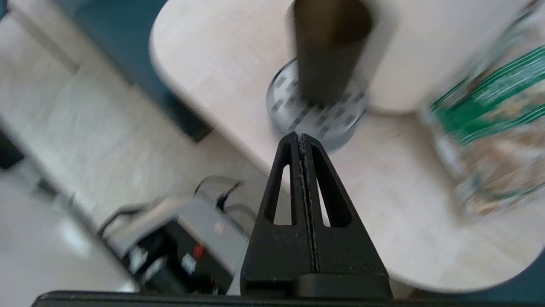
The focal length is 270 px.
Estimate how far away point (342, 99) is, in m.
0.324
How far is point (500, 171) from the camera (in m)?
0.284
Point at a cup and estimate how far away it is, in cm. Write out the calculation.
Position in the image: (330, 51)
Edges: (295, 54), (361, 54)
Span in the image = 361 - 295 = 66 px
True span ≈ 6.0 cm
Distance = focal length × true span / span in the image = 270 × 6.0 / 66 = 24.5 cm
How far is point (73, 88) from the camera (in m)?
1.385
